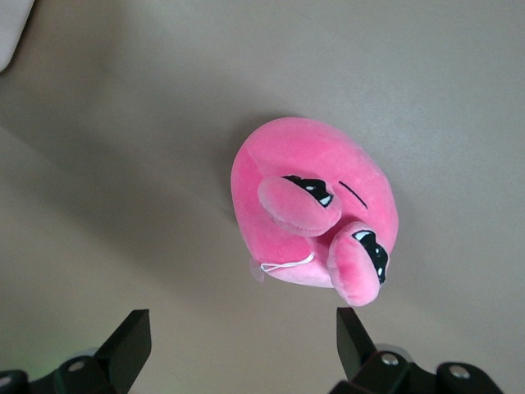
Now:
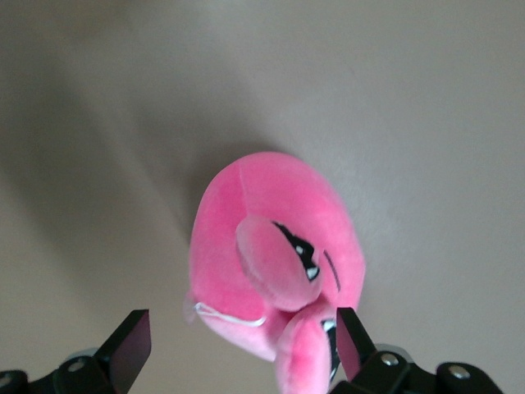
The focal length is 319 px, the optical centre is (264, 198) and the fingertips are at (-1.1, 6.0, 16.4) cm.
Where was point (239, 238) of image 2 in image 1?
[260, 199]
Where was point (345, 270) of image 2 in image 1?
[365, 189]
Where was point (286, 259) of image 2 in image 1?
[298, 198]
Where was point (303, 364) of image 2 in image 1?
[349, 271]
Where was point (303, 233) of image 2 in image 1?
[315, 174]
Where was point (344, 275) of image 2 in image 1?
[366, 193]
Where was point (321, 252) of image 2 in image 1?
[337, 183]
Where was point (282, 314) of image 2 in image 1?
[323, 243]
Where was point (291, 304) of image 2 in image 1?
[316, 229]
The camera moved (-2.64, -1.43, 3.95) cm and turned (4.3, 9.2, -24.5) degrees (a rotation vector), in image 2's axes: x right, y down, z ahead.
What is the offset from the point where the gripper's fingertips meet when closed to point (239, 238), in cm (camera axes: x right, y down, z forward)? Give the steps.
In image 1: (260, 199)
Lens distortion: small
Corrected for the turn = (260, 199) rotated by (-4.3, -9.2, 24.5) degrees = (205, 210)
Parallax in x = 205 - 239 = -34 px
Pixels from centre = 205 - 264 = -59 px
Depth = (focal length * move right - pixels from centre * move ahead) / parallax = (319 * (-2.64) - (-59) * 3.95) / (-34) = (-842.16 - (-233.05)) / (-34) = -609.11 / (-34) = 17.9 cm
Right of the camera = (x - centre x) * depth / focal length = (239 - 264) * 17.9 / 319 = -1.4 cm
Down from the camera = (y - centre y) * depth / focal length = (238 - 198) * 17.9 / 319 = 2.2 cm
From the fingertips = (right, down, depth) - fingertips = (-1.4, 2.2, 17.9) - (-1.1, 6.0, 16.4) = (-0.3, -3.8, 1.5) cm
Between the fingers? no
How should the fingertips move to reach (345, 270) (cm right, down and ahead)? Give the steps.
In image 1: (365, 189)
Lens distortion: small
Corrected for the turn = (365, 189) rotated by (-4.3, -9.2, 24.5) degrees = (303, 243)
Parallax in x = 303 - 345 = -42 px
Pixels from centre = 303 - 264 = 39 px
Depth = (focal length * move right - pixels from centre * move ahead) / parallax = (319 * (-2.64) - 39 * 3.95) / (-42) = (-842.16 - 154.05) / (-42) = -996.21 / (-42) = 23.7 cm
Right of the camera = (x - centre x) * depth / focal length = (345 - 264) * 23.7 / 319 = 6.0 cm
Down from the camera = (y - centre y) * depth / focal length = (270 - 198) * 23.7 / 319 = 5.3 cm
From the fingertips = (right, down, depth) - fingertips = (6.0, 5.3, 23.7) - (-1.1, 6.0, 16.4) = (7.1, -0.7, 7.3) cm
Between the fingers? no
